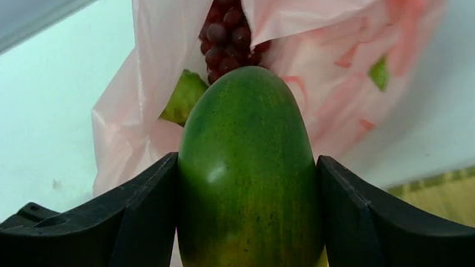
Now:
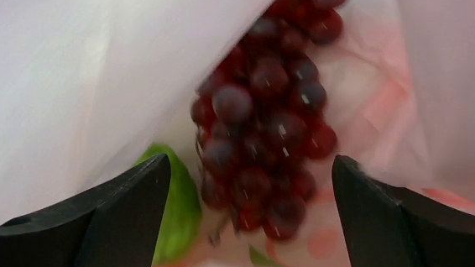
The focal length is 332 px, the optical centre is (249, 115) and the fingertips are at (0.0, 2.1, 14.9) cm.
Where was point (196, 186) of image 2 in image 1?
[205, 81]
